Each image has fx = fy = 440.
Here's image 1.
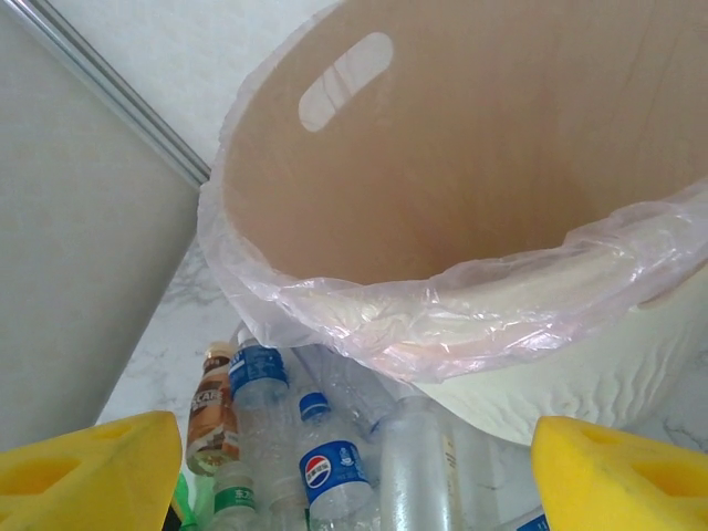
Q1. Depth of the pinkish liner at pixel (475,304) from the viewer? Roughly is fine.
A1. 0.12 m or so.

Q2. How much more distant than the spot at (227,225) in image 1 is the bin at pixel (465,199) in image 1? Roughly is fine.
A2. My estimate is 0.21 m.

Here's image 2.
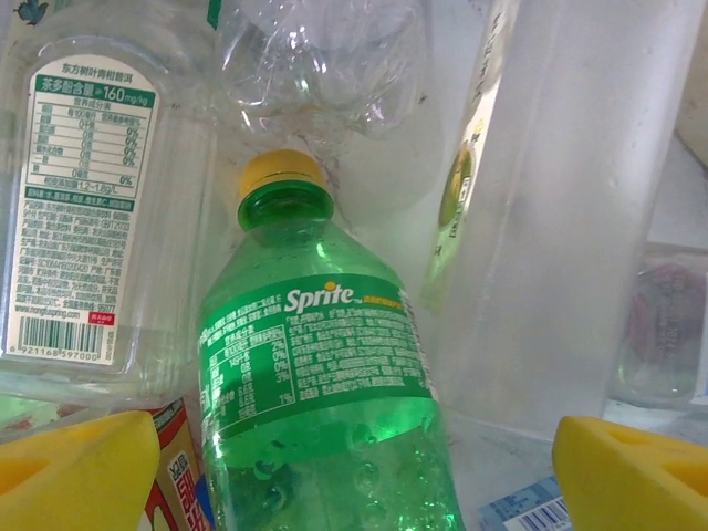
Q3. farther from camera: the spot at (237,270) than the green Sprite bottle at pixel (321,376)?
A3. Yes

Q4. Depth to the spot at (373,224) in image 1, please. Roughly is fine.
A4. It's roughly 0.37 m from the lens.

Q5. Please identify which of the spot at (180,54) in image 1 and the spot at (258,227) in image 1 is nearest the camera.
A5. the spot at (258,227) in image 1

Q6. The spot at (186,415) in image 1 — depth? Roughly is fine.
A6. The depth is 0.56 m.

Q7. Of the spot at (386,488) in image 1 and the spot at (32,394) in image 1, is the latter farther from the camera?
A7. Yes

